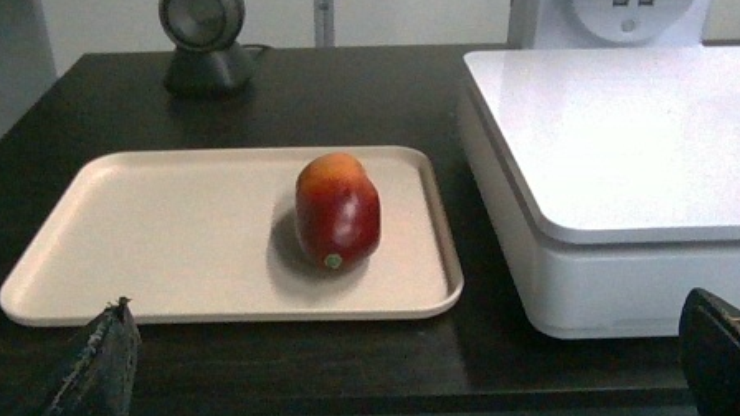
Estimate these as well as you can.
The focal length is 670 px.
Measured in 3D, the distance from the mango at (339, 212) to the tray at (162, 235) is 5.9 inches.
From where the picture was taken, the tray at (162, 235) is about 19.6 inches away.
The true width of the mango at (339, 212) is 2.3 inches.
